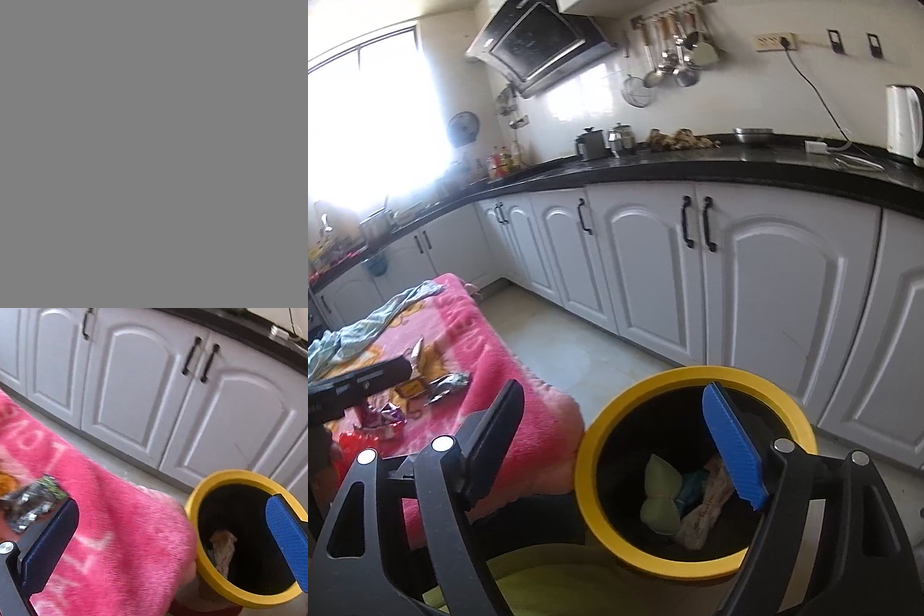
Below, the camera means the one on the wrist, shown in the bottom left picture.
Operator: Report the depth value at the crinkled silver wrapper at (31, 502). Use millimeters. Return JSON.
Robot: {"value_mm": 221}
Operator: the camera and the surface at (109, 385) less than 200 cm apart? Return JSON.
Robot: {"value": true}
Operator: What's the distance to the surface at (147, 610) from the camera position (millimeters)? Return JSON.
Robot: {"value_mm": 187}
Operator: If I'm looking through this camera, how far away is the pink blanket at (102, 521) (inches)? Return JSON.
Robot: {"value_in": 9.2}
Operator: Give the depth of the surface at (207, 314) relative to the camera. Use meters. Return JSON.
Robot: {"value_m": 0.521}
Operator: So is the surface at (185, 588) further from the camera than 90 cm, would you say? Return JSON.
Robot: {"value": false}
